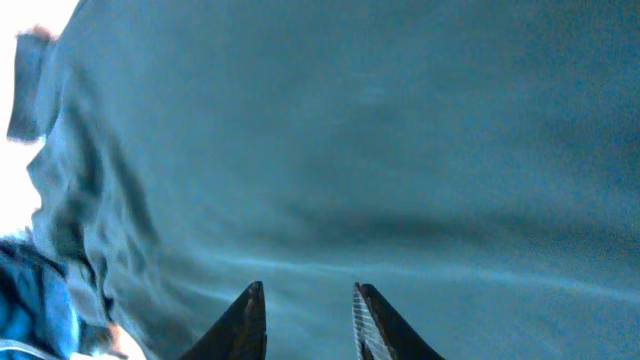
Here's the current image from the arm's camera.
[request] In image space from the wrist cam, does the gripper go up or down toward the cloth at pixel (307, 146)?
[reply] up
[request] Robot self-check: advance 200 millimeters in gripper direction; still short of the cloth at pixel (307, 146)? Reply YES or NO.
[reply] NO
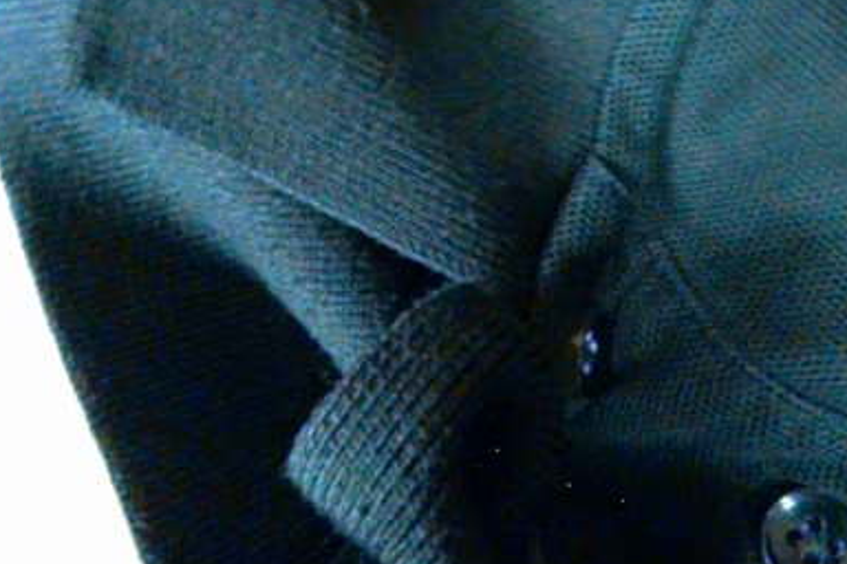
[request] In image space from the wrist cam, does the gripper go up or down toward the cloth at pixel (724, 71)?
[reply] up
